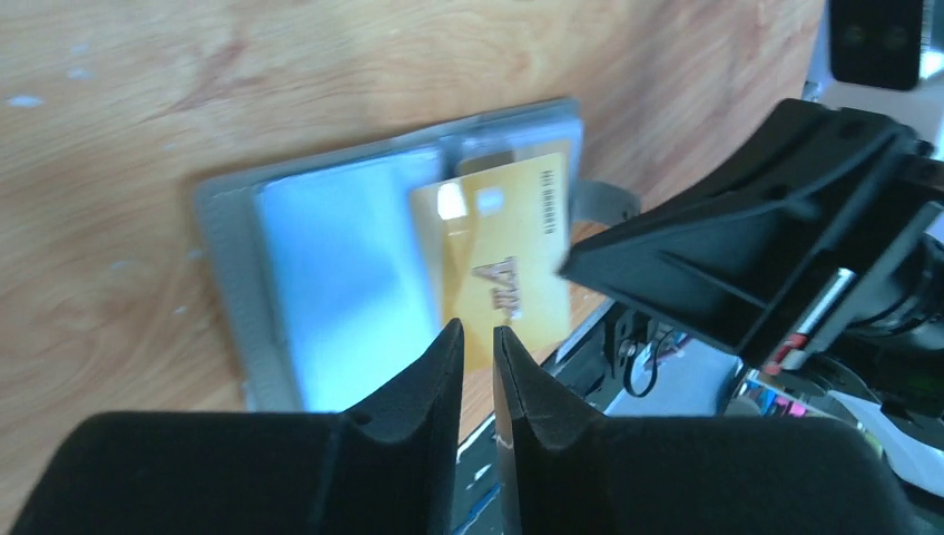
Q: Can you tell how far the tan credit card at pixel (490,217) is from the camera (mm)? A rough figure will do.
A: 176 millimetres
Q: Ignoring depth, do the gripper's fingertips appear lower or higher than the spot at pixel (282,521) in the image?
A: higher
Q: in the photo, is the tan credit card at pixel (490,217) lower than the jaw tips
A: no
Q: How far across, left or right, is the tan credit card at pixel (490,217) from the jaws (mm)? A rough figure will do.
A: right 3 millimetres
